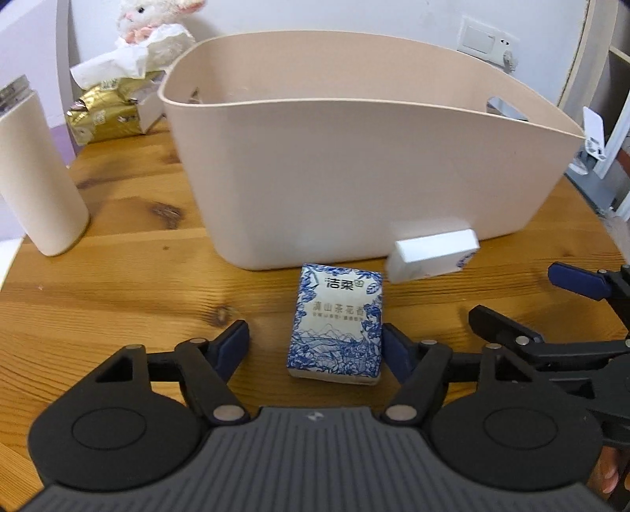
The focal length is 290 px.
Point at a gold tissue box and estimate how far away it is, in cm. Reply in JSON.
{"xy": [106, 114], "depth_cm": 26.5}
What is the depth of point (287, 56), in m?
0.225
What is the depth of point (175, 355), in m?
0.087
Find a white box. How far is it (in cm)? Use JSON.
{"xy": [431, 255], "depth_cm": 16.1}
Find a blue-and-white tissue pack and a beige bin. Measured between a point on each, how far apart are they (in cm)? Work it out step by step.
Blue-and-white tissue pack: at (338, 322), depth ~ 13.3 cm
Beige bin: at (354, 173), depth ~ 11.8 cm
Offset across the image ~ 6.5 cm
Depth offset = 13.3 - 11.8 = 1.5 cm
Total distance = sqrt(offset across the image**2 + depth offset**2) = sqrt(6.5**2 + 1.5**2) = 6.7 cm
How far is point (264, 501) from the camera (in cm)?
3.5
